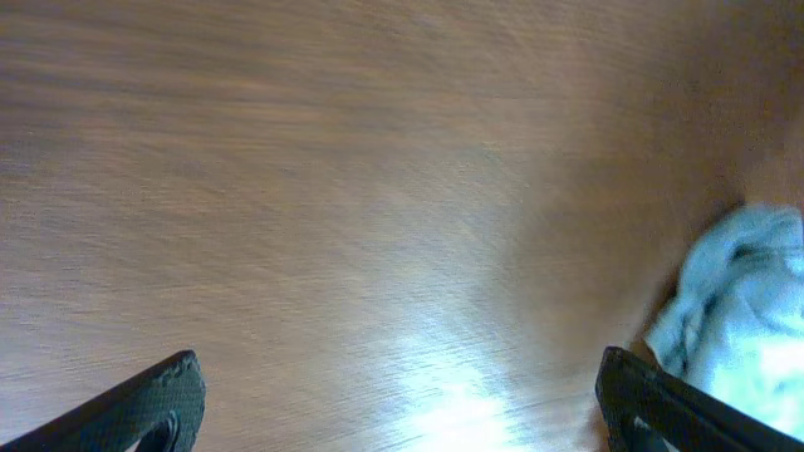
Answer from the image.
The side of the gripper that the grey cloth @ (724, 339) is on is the right.
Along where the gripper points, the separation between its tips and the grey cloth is 105 millimeters.
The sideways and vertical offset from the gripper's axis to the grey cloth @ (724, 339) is 180 millimeters to the right and 84 millimeters down.
